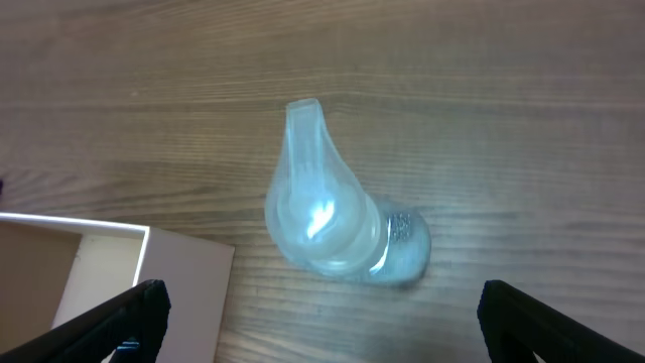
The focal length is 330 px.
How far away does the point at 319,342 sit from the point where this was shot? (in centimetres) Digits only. 24.9
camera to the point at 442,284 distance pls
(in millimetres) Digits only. 238
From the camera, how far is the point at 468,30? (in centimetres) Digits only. 29.7
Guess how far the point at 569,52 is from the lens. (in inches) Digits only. 10.4
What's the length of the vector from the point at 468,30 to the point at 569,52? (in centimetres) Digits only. 8.3
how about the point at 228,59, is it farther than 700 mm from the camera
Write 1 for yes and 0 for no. 0
